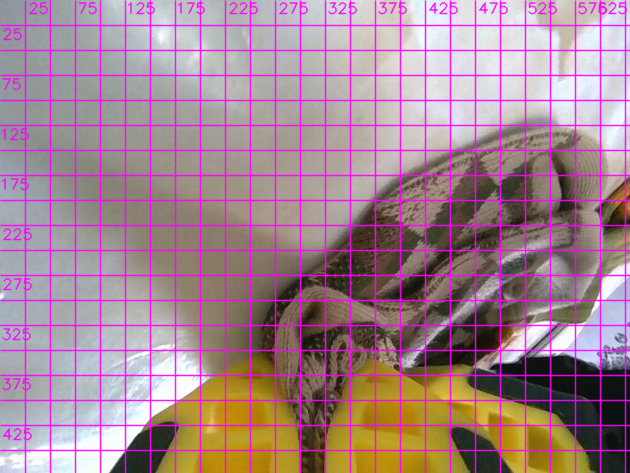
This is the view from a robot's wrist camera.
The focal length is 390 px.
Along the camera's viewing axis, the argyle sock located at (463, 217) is 0.105 m out.
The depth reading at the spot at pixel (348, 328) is 0.087 m.
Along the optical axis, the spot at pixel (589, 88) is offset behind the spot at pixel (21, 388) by 0.053 m.
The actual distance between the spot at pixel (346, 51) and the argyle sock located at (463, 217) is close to 0.061 m.
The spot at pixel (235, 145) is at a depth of 0.060 m.
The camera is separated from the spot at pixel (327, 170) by 0.075 m.
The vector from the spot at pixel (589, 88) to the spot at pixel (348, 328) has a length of 0.106 m.
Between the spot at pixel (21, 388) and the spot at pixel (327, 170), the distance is 0.065 m.
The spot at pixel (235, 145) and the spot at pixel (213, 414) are 0.046 m apart.
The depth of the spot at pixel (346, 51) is 0.061 m.
